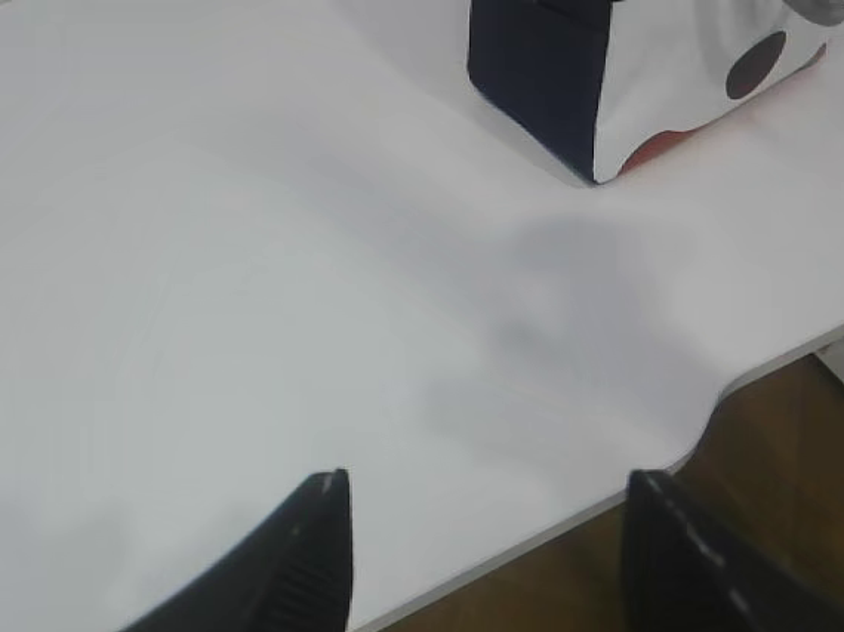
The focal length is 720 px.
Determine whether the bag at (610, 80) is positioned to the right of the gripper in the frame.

yes

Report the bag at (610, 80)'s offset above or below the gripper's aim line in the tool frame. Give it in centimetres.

up 6.2 cm

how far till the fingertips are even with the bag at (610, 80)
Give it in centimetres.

33.3 cm

